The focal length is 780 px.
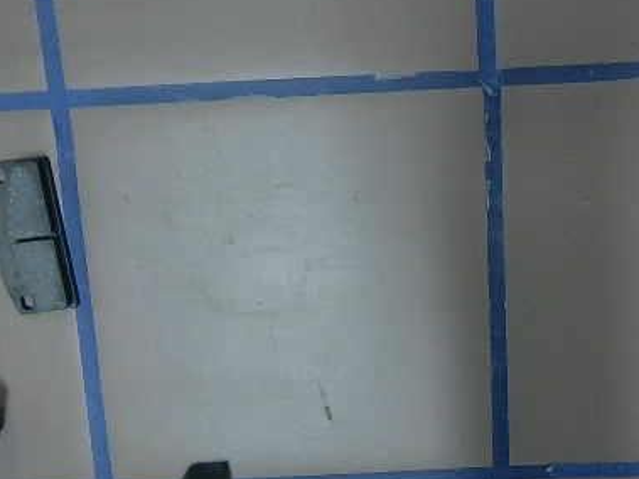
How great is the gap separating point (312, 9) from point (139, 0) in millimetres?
95

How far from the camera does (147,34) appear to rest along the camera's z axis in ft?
1.43

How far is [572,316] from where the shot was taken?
44.9 cm

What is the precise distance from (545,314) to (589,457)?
9.6cm

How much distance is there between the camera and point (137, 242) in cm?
46.5

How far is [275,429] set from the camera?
1.590 ft

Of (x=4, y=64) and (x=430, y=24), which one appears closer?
(x=430, y=24)

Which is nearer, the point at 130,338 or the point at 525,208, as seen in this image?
the point at 525,208

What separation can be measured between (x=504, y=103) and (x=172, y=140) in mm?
188

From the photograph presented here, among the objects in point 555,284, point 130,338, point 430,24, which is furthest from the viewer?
point 130,338

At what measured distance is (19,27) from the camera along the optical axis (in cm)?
44.3

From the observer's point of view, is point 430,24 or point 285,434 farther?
point 285,434

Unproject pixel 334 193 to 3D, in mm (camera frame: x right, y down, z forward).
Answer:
(9, -27, 447)

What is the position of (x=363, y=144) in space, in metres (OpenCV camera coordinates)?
(0.025, -0.054, 0.439)

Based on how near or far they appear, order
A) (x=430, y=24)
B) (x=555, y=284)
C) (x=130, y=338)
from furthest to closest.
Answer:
(x=130, y=338), (x=555, y=284), (x=430, y=24)

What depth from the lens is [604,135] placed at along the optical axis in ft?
1.39

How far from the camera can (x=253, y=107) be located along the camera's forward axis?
17.33 inches

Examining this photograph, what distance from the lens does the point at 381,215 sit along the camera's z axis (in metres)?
0.45

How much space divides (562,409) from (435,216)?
0.14m

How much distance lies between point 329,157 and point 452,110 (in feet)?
0.24

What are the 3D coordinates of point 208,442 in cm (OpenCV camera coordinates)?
(-6.6, 12.2, 49.1)

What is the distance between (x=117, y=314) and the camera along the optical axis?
47.7 centimetres

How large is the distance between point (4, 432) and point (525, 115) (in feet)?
1.19
